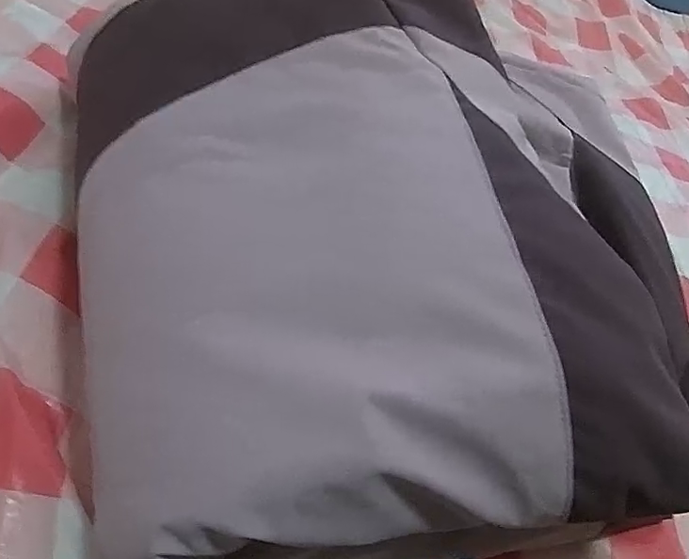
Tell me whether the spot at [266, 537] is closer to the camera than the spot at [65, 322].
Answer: Yes.
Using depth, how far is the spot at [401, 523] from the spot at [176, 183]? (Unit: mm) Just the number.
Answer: 148
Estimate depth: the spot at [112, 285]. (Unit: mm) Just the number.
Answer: 205
